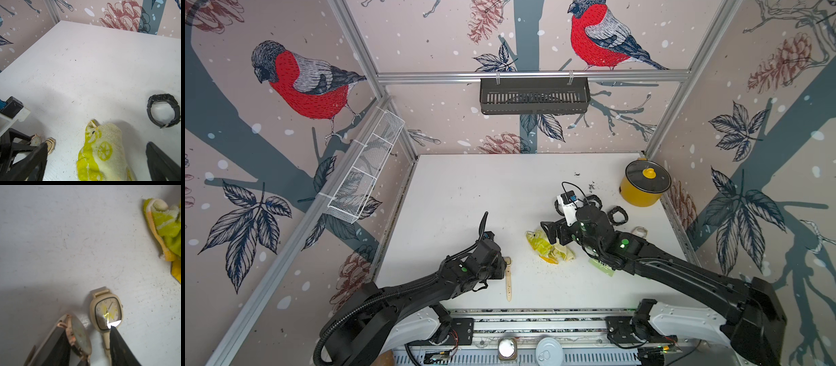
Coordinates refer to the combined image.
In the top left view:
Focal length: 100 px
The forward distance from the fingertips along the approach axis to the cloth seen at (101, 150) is 6.2 cm.
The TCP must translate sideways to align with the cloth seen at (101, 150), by 0.8 cm right.
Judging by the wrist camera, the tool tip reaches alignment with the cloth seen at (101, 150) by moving down.
